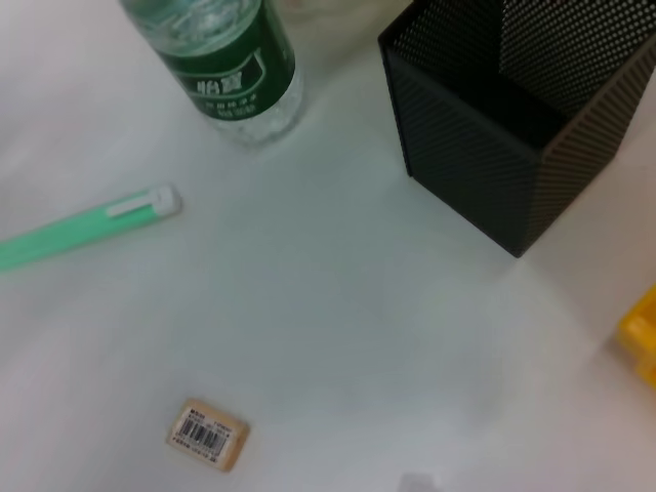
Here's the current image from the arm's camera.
(1) Need depth of point column 313, row 353 from the camera.
Solution: About 295 millimetres from the camera.
(2) Need depth of the green glue stick at column 93, row 228 from the camera.
Solution: About 340 millimetres from the camera.
(3) Need depth of point column 101, row 180 from the camera.
Solution: About 355 millimetres from the camera.
(4) Need depth of point column 618, row 360 from the camera.
Solution: About 268 millimetres from the camera.
(5) Need depth of the eraser at column 208, row 436 from the camera.
Solution: About 289 millimetres from the camera.
(6) Need depth of point column 570, row 328 from the camera.
Solution: About 276 millimetres from the camera.
(7) Estimate the camera's range to point column 400, row 282.
Solution: The camera is 298 millimetres from point column 400, row 282.
